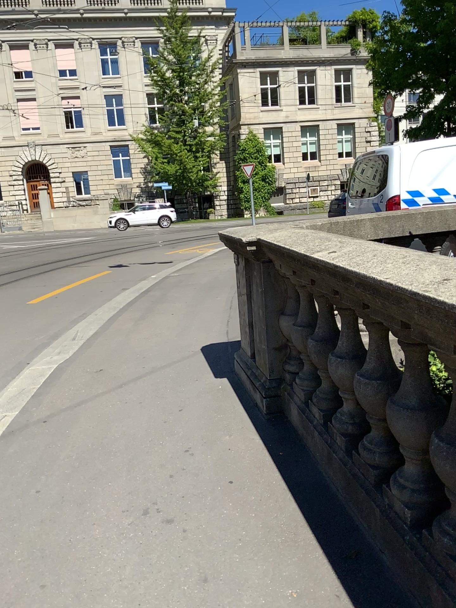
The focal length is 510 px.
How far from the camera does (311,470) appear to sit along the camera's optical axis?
2383 mm

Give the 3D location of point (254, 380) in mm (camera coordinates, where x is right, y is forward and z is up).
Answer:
(158, 3174, -488)

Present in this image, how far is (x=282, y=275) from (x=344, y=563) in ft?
4.27

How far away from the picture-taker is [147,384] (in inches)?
143

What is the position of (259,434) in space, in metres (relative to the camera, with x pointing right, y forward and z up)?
(0.17, 2.79, -0.73)

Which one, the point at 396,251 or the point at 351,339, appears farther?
the point at 351,339

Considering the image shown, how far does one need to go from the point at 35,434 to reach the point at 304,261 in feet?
6.42

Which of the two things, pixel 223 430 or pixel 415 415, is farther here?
pixel 223 430

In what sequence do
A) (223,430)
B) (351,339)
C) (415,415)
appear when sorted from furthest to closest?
(223,430) > (351,339) > (415,415)

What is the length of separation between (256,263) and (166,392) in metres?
1.18

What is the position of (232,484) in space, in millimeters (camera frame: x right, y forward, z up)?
(18, 2346, -845)

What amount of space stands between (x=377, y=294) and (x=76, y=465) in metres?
1.87

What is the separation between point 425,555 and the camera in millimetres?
1552

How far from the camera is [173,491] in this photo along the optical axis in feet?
7.65

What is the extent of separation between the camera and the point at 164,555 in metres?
1.93

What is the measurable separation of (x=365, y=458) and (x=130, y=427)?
150 cm

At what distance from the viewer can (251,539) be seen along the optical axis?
1.98 meters

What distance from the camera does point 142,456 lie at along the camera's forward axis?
2.66 metres

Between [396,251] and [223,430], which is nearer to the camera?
[396,251]

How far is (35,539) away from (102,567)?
0.39 metres

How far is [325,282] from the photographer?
6.88 feet

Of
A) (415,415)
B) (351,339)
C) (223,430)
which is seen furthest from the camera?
(223,430)

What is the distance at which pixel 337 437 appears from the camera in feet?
7.40
